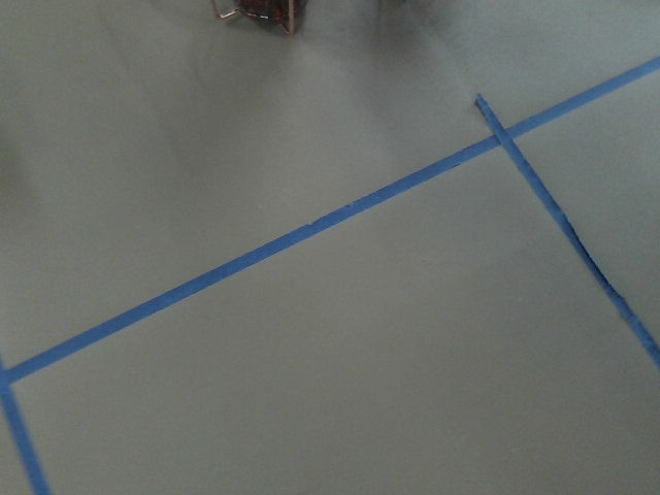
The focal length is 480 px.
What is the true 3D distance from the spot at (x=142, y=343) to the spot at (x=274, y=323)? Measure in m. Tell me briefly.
Around 0.098 meters.
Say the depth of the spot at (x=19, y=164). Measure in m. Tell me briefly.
Around 0.391 meters.
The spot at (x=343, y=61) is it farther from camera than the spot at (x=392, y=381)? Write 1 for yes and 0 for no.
1
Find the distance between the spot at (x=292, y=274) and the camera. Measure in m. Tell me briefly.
It's 0.362 meters away.
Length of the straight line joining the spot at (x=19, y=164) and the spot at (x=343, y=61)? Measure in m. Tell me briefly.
My estimate is 0.282 meters.
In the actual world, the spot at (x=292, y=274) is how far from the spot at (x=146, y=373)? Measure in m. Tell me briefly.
It's about 0.127 meters.
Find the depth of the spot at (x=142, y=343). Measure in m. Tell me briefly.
The depth is 0.352 meters.
